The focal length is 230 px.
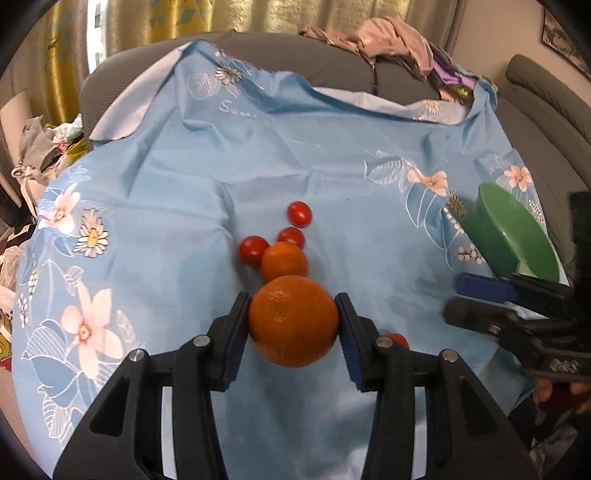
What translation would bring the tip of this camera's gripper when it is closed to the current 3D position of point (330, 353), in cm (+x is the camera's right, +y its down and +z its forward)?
(2.7, 5.5, 3.5)

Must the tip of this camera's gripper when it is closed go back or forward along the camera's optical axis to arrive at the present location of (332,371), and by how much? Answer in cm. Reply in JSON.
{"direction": "forward", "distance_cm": 2.5}

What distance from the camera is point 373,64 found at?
464 mm

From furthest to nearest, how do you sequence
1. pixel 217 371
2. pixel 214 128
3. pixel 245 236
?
1. pixel 214 128
2. pixel 245 236
3. pixel 217 371

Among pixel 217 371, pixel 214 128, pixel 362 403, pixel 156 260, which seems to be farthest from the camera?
pixel 214 128

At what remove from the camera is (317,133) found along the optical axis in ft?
1.30

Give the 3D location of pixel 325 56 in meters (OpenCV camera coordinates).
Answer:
(0.073, -0.460, 0.423)

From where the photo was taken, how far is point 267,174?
246mm

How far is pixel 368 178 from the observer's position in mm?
294

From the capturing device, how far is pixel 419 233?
26.7cm

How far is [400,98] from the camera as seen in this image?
1.674 feet

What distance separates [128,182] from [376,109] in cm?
57.6

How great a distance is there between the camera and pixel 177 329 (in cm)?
15.4

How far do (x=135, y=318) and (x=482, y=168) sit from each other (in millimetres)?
864

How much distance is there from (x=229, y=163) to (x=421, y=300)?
0.27m

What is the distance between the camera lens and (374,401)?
139 millimetres

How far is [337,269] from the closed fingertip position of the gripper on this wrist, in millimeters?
97

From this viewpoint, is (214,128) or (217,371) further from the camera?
(214,128)

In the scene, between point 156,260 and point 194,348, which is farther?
point 156,260

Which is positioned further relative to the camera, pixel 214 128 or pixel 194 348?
pixel 214 128

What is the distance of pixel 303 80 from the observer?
1.328 feet

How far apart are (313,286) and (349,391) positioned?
4.34 inches

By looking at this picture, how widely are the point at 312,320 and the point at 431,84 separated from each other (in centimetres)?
83.2

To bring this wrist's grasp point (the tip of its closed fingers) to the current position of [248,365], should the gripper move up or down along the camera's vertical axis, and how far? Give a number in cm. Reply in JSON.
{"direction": "down", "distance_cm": 5.7}

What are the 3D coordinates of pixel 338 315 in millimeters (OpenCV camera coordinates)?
(20, 35, 101)

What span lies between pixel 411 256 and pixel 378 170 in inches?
5.20

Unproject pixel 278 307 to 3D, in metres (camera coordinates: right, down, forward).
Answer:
(-0.007, 0.028, 0.093)
